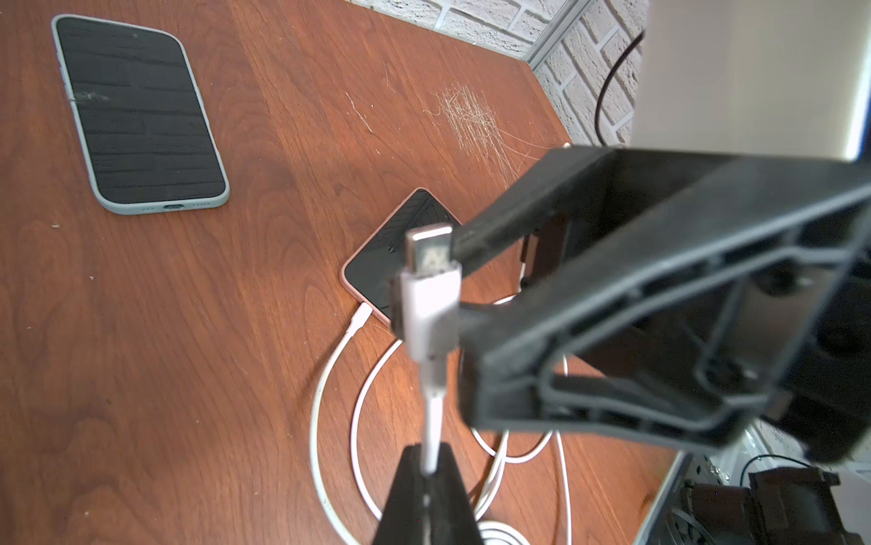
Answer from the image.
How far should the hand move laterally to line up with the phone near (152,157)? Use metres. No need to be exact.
0.19m left.

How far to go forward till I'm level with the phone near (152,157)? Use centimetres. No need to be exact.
About 16cm.

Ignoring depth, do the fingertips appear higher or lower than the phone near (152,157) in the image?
Lower.

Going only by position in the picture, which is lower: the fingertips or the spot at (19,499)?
The spot at (19,499).

